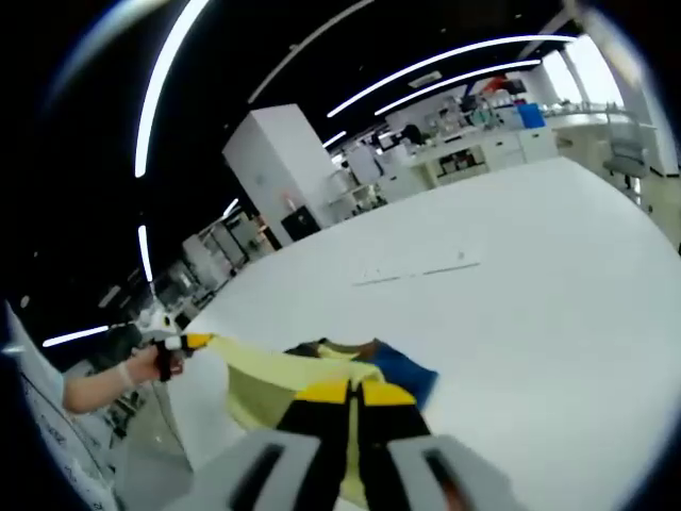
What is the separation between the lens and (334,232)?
1.078 metres

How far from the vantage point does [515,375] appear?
165 millimetres

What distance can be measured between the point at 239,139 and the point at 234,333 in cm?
304.1

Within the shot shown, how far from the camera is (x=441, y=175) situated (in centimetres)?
395.7

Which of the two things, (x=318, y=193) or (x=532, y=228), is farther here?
(x=318, y=193)

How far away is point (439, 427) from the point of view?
172 millimetres

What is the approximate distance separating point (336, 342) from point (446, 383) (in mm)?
219

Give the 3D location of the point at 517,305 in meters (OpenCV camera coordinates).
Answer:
(0.220, 0.042, 0.232)

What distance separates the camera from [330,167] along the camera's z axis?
304.1 centimetres

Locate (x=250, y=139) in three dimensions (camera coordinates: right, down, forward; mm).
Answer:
(-1381, -1835, 2452)

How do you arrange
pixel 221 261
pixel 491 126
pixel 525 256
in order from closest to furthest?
pixel 525 256, pixel 491 126, pixel 221 261

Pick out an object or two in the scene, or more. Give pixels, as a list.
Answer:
- garment (287, 375)

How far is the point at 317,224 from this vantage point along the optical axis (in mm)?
2816

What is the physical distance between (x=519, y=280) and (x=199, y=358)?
101.9cm

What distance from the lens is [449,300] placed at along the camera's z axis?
0.322m

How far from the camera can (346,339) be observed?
1.251 feet

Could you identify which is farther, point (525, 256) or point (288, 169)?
point (288, 169)

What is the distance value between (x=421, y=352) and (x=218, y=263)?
632.0 centimetres
